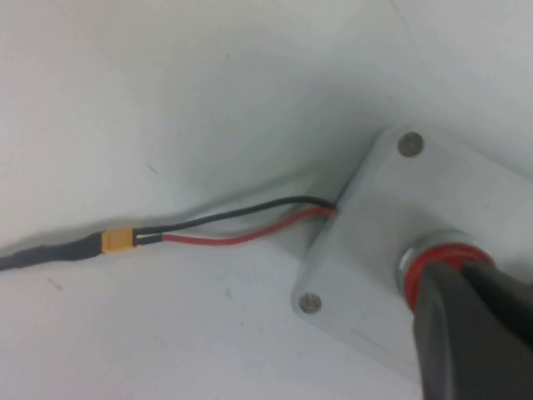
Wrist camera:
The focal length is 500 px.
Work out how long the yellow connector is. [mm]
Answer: 15 mm
